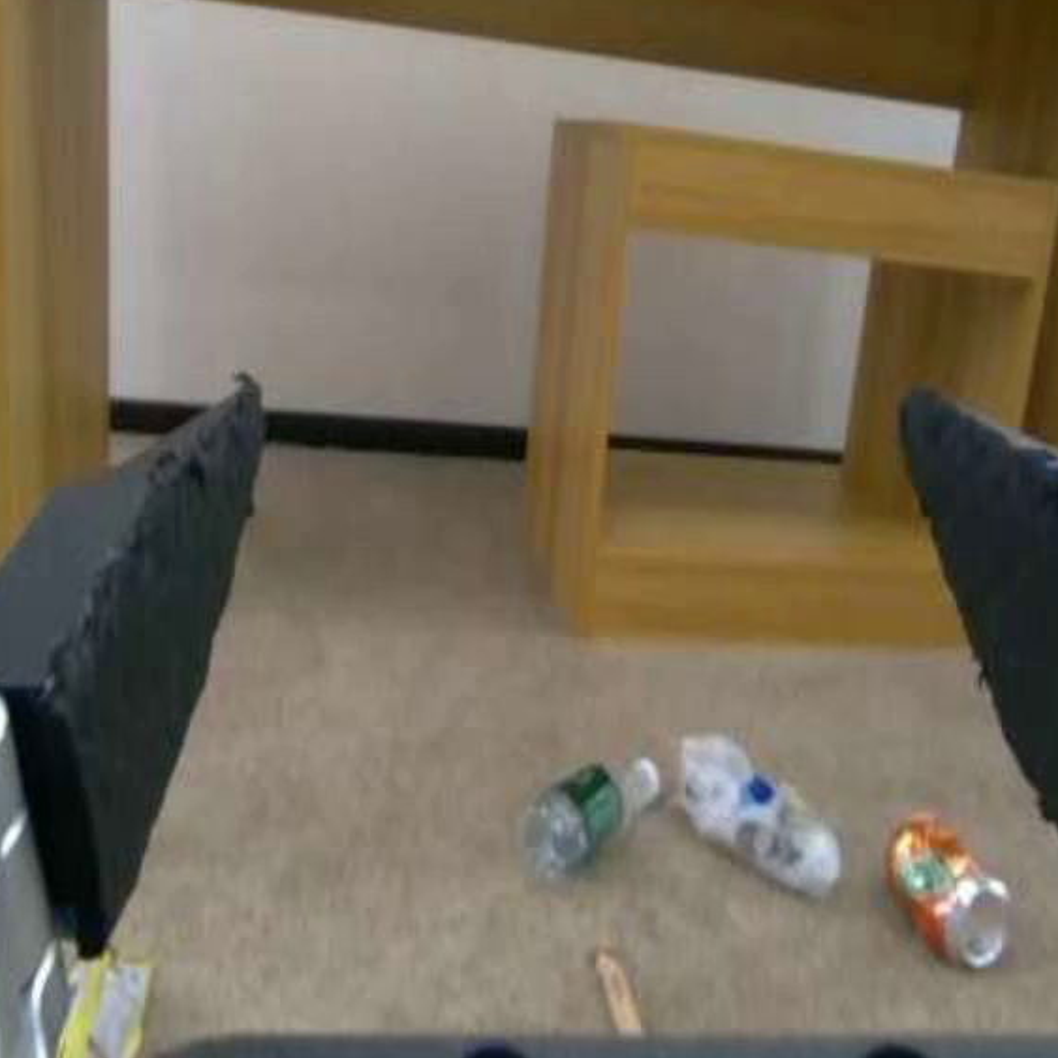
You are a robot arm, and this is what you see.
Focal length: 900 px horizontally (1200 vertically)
For a two-finger grasp, how wide is the crushed can at 953,899?

Approximately 0.069 meters

What's the distance to the crushed can at 953,899 from the camera position?

Approximately 0.715 meters

